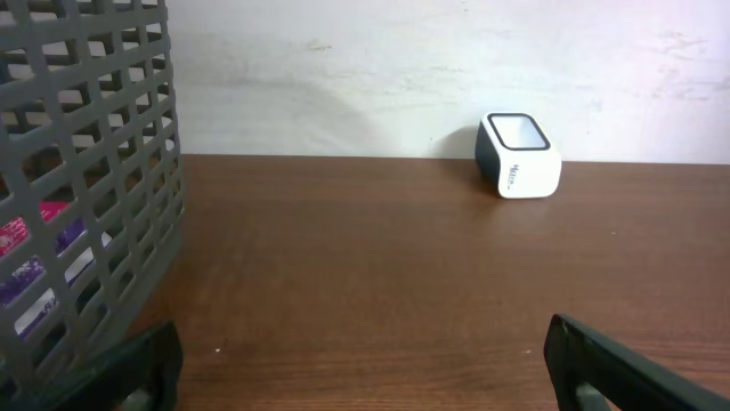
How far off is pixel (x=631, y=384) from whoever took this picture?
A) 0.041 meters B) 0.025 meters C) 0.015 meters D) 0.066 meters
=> D)
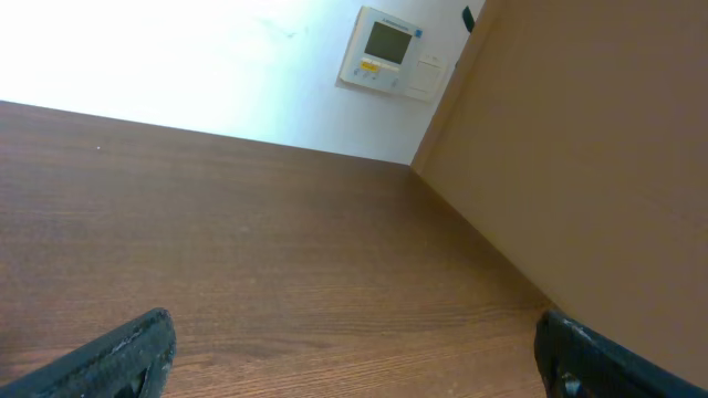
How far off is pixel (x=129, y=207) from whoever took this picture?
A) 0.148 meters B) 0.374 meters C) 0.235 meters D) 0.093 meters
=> B)
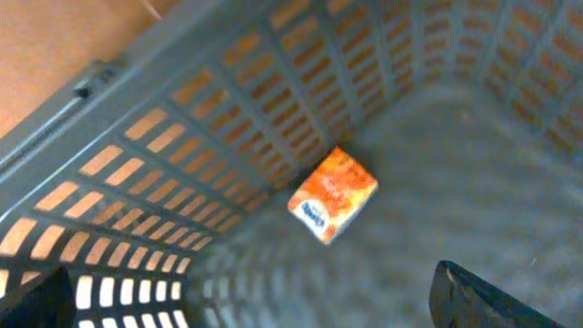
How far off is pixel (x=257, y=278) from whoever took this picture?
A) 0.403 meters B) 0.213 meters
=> A)
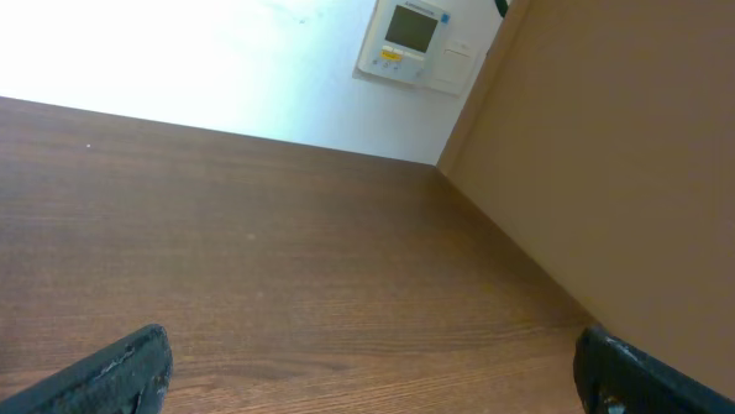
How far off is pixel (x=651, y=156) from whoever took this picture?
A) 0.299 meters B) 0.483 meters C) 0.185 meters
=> B)
